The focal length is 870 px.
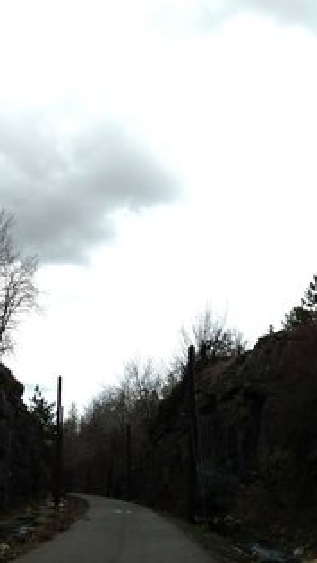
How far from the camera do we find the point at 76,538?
2557 cm

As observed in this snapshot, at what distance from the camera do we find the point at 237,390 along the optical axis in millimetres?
48662

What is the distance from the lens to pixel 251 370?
47346mm

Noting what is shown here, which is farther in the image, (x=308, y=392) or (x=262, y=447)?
(x=262, y=447)

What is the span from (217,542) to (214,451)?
22.7 metres

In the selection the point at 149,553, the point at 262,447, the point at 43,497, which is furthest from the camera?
the point at 43,497

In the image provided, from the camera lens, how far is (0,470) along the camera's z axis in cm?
3818

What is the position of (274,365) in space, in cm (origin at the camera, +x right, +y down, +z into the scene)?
(583, 424, 4410)

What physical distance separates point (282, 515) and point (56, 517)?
965 cm

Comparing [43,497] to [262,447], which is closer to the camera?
[262,447]

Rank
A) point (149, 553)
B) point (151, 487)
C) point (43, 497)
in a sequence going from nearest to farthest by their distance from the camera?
1. point (149, 553)
2. point (43, 497)
3. point (151, 487)

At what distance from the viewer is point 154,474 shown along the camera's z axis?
232 ft

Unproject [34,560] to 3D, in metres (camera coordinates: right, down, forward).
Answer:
(-2.69, 6.09, 18.85)

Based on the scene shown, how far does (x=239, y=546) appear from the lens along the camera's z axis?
28.7m

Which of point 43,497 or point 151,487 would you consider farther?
point 151,487

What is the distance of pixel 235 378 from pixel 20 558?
31.4m

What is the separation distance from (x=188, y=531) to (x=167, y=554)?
9.90 metres

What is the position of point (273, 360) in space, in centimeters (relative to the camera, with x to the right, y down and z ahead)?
(585, 404, 4492)

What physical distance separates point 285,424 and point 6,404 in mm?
14575

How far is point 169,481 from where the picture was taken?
210ft

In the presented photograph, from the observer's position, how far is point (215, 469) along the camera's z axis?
47.2 meters

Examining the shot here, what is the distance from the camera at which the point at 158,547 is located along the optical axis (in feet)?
76.0

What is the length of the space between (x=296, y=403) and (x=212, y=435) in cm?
1680
